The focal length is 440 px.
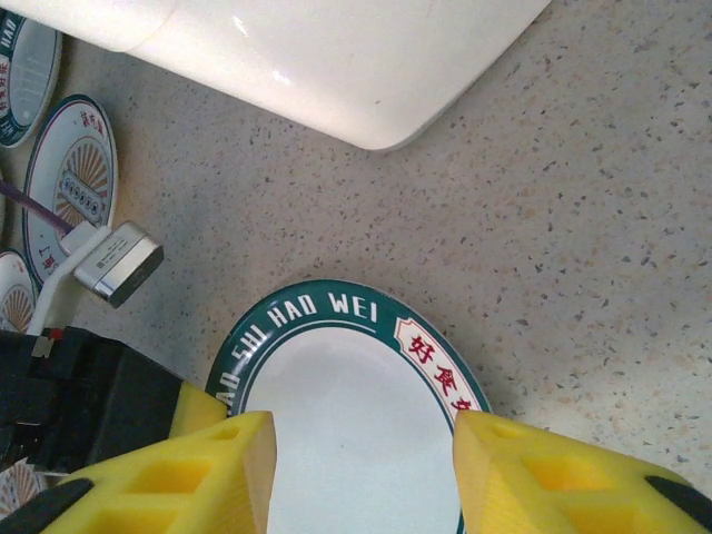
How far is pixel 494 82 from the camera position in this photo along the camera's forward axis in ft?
0.621

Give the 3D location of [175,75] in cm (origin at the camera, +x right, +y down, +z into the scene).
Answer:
(-13.9, -15.0, 32.9)

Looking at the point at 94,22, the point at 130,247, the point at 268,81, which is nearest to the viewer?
the point at 94,22

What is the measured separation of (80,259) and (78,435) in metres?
0.088

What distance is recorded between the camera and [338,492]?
22.1cm

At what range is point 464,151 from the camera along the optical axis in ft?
0.641

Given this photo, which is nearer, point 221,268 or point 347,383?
point 347,383

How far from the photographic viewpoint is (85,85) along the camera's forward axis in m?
0.414

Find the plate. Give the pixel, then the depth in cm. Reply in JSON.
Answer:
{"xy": [350, 406], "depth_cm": 22.0}

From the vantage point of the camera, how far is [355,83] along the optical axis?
0.495 feet

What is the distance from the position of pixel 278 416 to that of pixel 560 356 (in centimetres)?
15.4

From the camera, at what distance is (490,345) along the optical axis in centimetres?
18.3

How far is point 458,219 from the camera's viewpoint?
19.5cm

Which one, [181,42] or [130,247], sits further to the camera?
[130,247]

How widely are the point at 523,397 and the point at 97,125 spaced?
39.5cm

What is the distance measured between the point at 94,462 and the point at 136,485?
16.5 cm

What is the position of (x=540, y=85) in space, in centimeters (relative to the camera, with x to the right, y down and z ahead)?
(7.5, -7.7, 17.8)

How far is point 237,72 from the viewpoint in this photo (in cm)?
12.6
